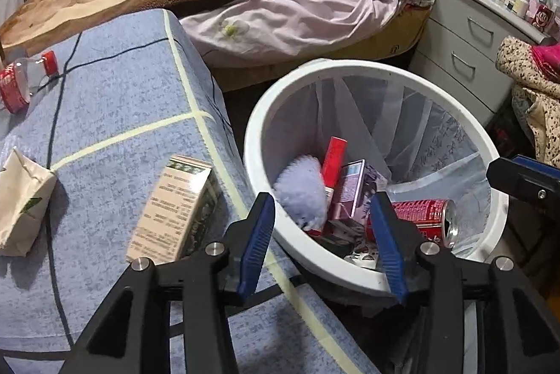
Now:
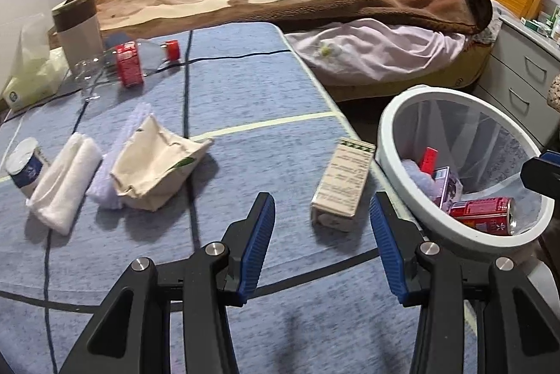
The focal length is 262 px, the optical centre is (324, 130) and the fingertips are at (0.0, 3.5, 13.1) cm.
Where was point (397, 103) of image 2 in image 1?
[282, 86]
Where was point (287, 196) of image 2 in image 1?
[126, 236]
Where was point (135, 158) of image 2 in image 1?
[2, 201]
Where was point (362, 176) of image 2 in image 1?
[186, 215]
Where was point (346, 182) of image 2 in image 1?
[165, 226]
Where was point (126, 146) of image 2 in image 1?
out of view
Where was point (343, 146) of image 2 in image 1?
[170, 170]
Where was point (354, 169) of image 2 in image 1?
[177, 205]
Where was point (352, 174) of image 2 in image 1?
[173, 213]
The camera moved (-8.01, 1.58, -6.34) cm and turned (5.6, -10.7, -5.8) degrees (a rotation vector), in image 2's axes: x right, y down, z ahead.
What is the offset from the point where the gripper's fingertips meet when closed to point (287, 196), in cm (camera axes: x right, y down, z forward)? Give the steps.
Same point in image 1: (126, 236)
Lens distortion: too large to triangulate
Depth by eye ≈ 20.0 cm
Right of the camera ≈ -2.9 cm
Down from the camera ≈ 5.2 cm
From the fingertips = (right, down, depth) - fingertips = (-2.9, 5.2, 20.0) - (0.0, 3.5, 13.1) = (-2.9, 1.7, 6.9) cm
Between the fingers? no
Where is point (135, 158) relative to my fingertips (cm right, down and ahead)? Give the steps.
Same point in image 1: (2, 201)
Lens distortion: too large to triangulate
Depth by eye ≈ 16.9 cm
Right of the camera ≈ -15.1 cm
Down from the camera ≈ 2.2 cm
From the fingertips = (right, down, depth) - fingertips = (-15.1, 2.2, 16.9) - (0.0, 3.5, 13.1) = (-15.1, -1.3, 3.8) cm
Between the fingers? no
